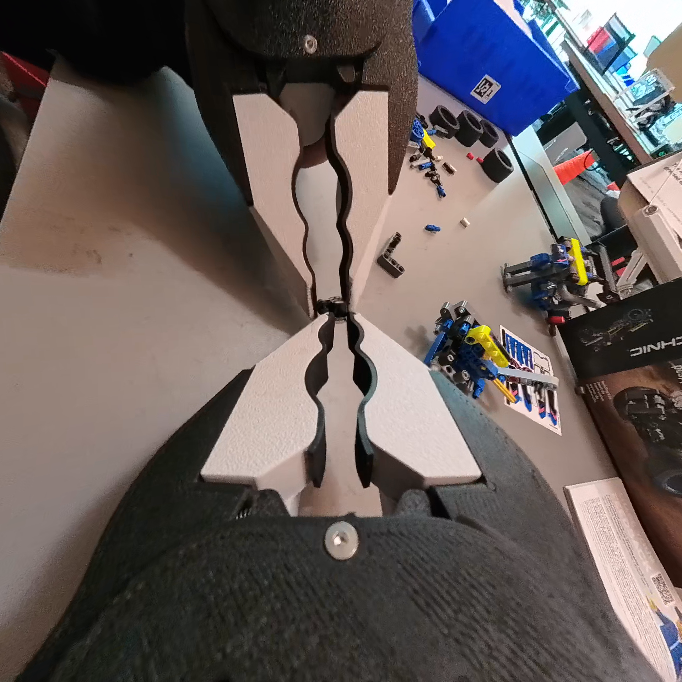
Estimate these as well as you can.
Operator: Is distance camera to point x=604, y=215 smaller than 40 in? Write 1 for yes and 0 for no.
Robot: 0
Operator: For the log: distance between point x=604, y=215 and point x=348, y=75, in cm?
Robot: about 299.6 cm
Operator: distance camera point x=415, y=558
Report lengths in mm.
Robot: about 47 mm
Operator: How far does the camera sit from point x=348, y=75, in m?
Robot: about 0.120 m
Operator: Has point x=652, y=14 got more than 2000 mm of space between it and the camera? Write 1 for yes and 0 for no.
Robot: 1
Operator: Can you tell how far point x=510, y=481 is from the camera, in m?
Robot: about 0.063 m
